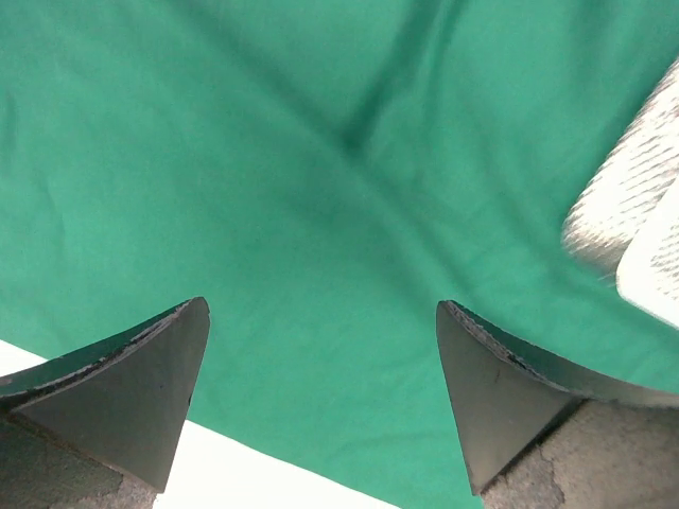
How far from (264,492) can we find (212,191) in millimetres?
261

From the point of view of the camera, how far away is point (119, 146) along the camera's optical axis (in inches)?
8.86

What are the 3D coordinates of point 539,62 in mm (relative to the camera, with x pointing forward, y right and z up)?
(232, 114, 111)

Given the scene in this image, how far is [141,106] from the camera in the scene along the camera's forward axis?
8.56 inches

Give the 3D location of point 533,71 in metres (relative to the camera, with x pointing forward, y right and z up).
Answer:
(0.234, 0.111, 0.106)

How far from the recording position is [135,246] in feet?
0.82

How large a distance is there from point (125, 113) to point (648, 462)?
247 mm

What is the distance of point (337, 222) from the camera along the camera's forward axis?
25.8 centimetres

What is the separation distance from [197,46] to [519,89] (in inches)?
6.98

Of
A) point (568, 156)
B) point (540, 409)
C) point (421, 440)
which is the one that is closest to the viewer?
point (540, 409)

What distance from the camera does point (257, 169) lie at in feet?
0.78

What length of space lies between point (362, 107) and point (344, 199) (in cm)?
5.4

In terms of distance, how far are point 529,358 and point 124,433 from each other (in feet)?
0.29

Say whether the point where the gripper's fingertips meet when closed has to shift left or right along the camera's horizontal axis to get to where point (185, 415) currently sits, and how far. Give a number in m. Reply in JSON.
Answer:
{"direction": "left", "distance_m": 0.042}

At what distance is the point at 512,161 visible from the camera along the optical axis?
255 millimetres

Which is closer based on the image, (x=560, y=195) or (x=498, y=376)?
(x=498, y=376)

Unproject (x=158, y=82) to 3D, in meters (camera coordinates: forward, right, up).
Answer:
(0.213, -0.092, 0.091)

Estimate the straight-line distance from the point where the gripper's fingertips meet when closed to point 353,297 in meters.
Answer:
0.13

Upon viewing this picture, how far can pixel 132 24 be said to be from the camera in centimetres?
20.1

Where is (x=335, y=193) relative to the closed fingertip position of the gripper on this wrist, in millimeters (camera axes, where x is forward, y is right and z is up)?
(101, 4, 57)

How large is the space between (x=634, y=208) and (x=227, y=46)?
263mm

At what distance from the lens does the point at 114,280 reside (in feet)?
0.84

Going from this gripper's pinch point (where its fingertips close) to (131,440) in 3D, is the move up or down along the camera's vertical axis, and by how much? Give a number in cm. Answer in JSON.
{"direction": "down", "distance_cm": 2.4}

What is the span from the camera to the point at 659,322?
32.4 centimetres

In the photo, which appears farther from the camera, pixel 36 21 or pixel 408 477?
pixel 408 477

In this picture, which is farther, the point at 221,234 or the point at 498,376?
the point at 221,234

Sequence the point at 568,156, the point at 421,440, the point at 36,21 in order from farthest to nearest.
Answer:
the point at 421,440
the point at 568,156
the point at 36,21
